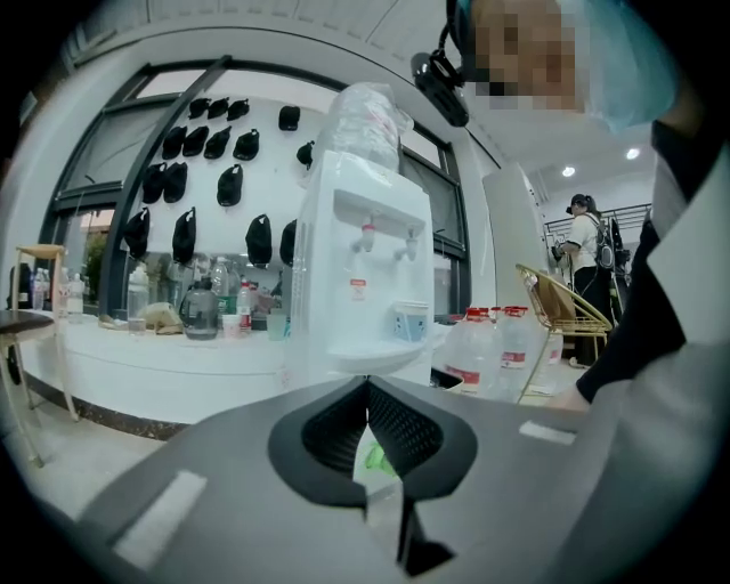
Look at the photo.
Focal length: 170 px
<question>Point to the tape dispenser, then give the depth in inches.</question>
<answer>tape dispenser not found</answer>
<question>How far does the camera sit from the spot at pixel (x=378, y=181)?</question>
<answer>12.7 in</answer>
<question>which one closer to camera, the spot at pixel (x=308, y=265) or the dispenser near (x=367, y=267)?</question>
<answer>the spot at pixel (x=308, y=265)</answer>
